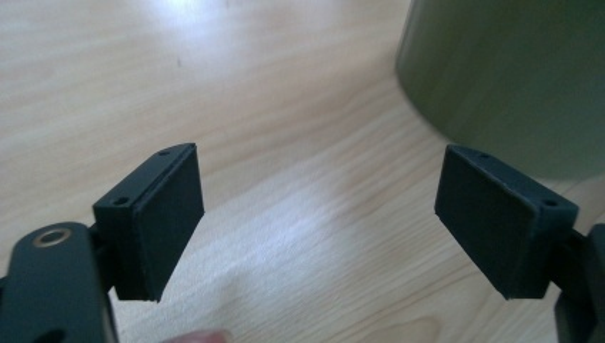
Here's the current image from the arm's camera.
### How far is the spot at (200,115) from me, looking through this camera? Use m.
0.187 m

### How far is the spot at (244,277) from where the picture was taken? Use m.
0.139 m

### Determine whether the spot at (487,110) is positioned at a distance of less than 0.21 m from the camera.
yes

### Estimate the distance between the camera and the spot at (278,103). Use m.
0.197 m

